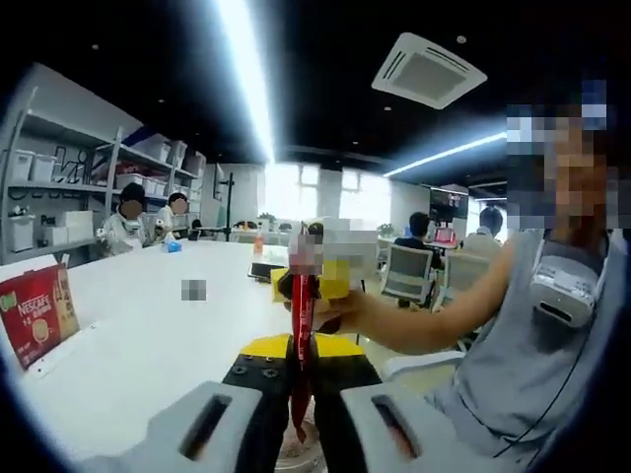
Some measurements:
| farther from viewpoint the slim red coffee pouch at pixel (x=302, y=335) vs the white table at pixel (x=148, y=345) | white table |
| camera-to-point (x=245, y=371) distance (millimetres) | 66 |
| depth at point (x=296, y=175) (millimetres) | 5420 |
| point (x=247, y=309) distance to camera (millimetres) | 586 |
